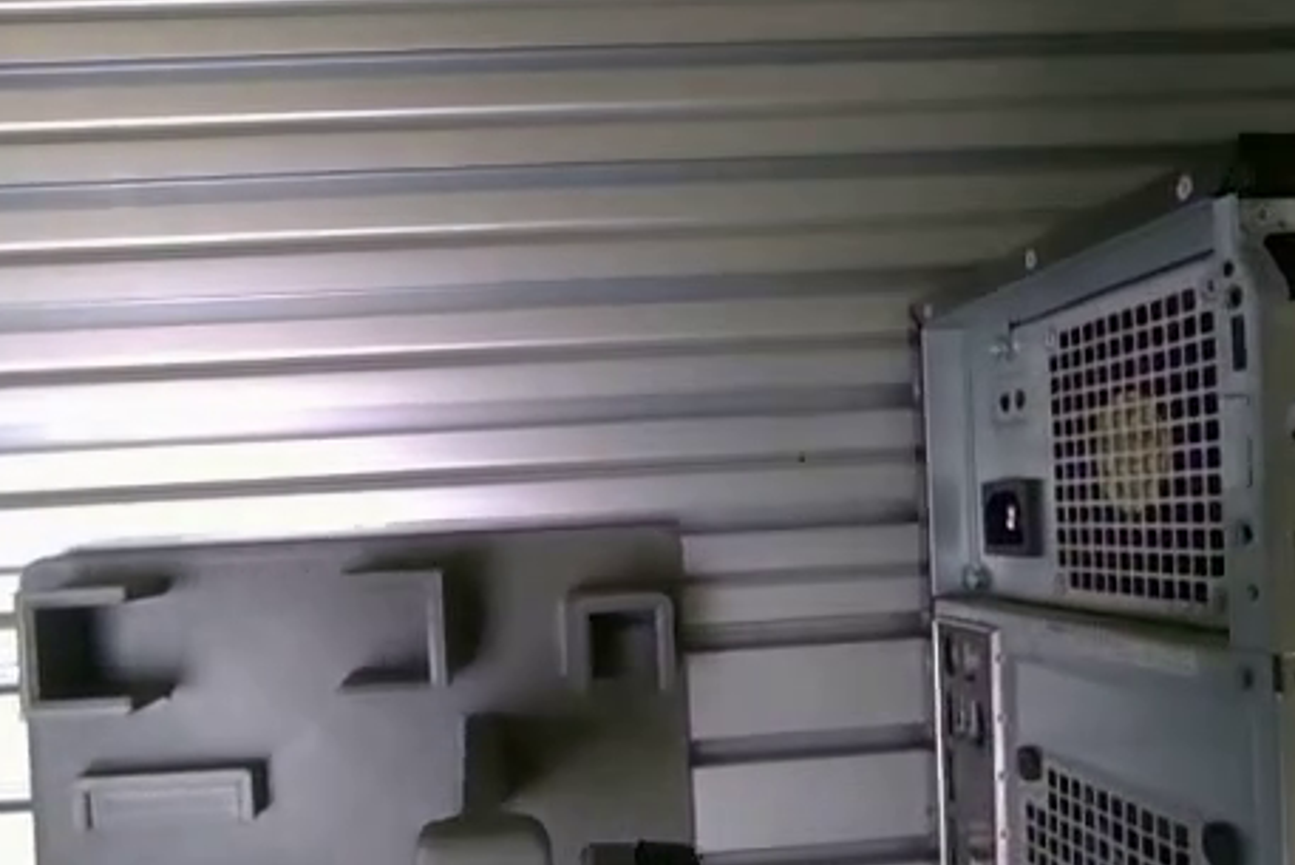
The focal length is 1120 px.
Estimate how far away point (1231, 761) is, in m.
0.230
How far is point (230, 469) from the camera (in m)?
0.372
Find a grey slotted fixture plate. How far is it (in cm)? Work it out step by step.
Location: (321, 758)
Edges: (38, 822), (689, 792)
Size in the image = √((689 - 38)² + (822 - 792)²) = 652 px
Physical size ≈ 21.4 cm
Depth = focal length · physical size / size in the image = 1120 · 21.4 / 652 = 36.8 cm
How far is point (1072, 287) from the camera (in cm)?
29.9
